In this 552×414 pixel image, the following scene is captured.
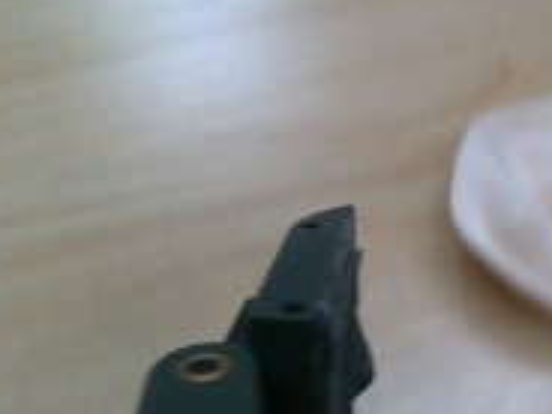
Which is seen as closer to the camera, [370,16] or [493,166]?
[493,166]

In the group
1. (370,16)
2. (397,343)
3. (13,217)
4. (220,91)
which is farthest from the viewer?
(370,16)

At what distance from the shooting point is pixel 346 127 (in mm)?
183

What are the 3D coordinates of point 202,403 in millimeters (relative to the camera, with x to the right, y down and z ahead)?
(-7, 20, 68)

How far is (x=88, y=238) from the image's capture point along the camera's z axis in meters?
0.16

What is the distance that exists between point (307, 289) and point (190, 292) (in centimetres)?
7.3

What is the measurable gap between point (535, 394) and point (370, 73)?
108mm

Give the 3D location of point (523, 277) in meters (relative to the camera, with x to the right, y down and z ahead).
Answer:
(0.061, 0.017, 0.152)

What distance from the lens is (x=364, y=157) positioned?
6.95 inches

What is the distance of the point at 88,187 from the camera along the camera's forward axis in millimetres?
169

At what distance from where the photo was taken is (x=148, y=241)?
0.16 m

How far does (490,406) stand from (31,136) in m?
0.13

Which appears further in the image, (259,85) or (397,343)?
(259,85)

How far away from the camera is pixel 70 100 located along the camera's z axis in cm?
18.8

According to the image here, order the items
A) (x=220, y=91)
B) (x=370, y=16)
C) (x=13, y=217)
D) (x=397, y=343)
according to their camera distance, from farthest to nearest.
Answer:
(x=370, y=16) > (x=220, y=91) > (x=13, y=217) > (x=397, y=343)

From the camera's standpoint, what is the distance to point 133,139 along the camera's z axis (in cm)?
17.9

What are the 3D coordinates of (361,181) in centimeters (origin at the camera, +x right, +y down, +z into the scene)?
(2.3, -0.7, 17.1)

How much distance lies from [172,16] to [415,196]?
0.316 feet

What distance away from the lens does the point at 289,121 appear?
18.5 centimetres

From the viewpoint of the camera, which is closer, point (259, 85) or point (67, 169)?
point (67, 169)

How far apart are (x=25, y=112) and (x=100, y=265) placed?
0.175 ft

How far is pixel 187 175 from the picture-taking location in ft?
0.56

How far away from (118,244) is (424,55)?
11.0cm
